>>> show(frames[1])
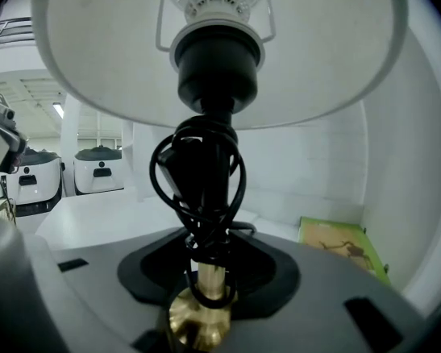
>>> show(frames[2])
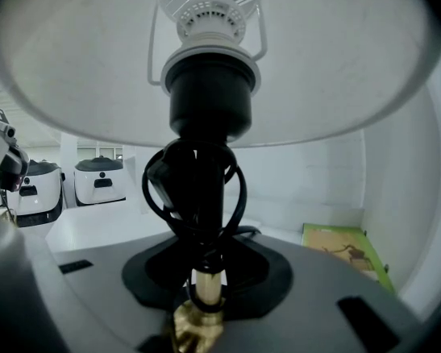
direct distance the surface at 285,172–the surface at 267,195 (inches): 3.4
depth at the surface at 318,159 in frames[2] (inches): 10.8
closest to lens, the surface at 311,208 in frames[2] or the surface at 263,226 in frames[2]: surface at 311,208 in frames[2]
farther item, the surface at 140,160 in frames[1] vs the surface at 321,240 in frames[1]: surface at 140,160 in frames[1]
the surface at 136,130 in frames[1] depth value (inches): 15.9
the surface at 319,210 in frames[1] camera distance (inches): 10.3
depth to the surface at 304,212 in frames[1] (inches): 11.2
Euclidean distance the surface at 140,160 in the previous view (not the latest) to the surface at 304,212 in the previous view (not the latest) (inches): 23.1
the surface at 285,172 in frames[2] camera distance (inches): 13.1
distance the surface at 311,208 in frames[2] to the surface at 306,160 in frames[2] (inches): 5.1
